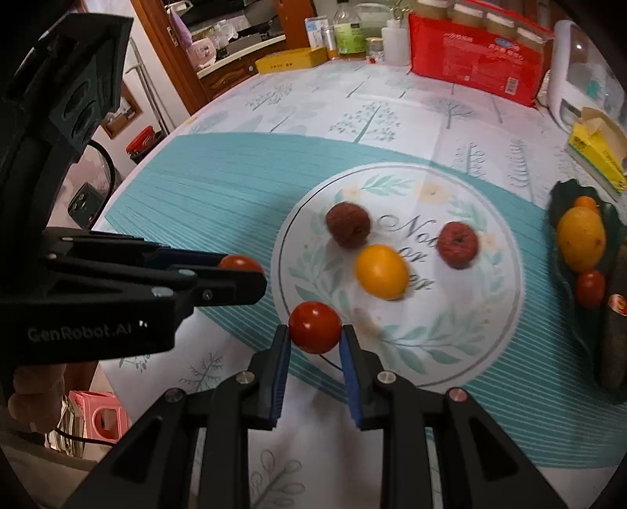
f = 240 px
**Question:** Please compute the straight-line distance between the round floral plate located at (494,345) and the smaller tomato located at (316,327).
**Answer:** 12.2 cm.

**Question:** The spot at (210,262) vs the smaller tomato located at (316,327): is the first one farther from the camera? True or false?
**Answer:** True.

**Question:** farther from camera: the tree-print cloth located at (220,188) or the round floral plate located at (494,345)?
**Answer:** The tree-print cloth.

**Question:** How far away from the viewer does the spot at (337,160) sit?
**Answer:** 22.9 cm.

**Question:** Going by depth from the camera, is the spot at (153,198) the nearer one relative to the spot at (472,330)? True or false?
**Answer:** False.

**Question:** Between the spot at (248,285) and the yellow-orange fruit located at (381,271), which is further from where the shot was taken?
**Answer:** The yellow-orange fruit located at (381,271).

